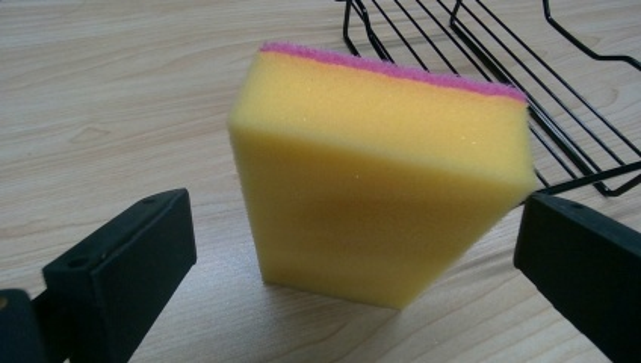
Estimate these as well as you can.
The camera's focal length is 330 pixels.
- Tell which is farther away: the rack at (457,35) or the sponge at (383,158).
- The rack, I'd say.
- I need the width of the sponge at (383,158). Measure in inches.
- 2.6 inches, roughly.
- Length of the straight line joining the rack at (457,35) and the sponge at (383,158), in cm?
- roughly 28.2 centimeters
